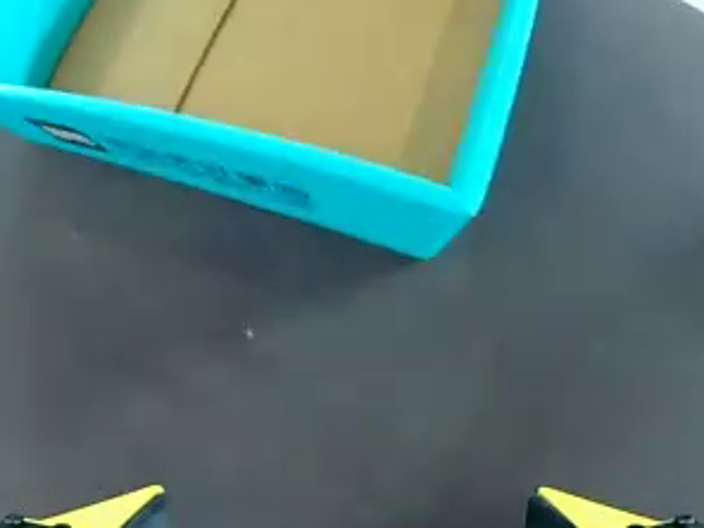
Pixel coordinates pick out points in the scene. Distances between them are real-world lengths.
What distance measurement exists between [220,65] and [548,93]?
255 millimetres

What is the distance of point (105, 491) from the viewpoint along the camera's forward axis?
1.095 ft

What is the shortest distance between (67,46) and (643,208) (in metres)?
0.510

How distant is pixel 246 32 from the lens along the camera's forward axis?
36.8cm

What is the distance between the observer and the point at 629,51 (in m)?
0.359

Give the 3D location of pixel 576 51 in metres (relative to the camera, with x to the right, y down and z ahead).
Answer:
(0.183, -0.178, 0.359)

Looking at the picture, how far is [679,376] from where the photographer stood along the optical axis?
0.325 m

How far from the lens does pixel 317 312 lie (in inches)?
13.52

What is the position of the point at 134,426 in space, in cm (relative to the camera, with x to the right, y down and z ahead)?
(-16.4, 12.0, 33.9)

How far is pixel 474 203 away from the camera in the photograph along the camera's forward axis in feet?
0.674

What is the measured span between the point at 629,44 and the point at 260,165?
1.119 feet

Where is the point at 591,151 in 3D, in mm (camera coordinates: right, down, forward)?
(182, -89, 349)

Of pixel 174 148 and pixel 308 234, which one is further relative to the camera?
pixel 308 234

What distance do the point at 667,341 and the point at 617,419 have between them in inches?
2.87

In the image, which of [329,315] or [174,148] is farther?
[329,315]

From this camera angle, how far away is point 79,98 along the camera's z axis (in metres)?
0.221

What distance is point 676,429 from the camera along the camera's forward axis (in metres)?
0.320

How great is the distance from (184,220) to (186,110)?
0.284 feet

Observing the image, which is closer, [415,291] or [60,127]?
[60,127]

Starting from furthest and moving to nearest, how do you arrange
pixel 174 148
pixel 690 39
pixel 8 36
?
1. pixel 690 39
2. pixel 8 36
3. pixel 174 148

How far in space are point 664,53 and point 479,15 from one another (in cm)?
17.5

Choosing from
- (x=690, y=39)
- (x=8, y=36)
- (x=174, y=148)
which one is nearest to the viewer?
(x=174, y=148)

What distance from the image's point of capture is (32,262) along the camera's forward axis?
359 millimetres
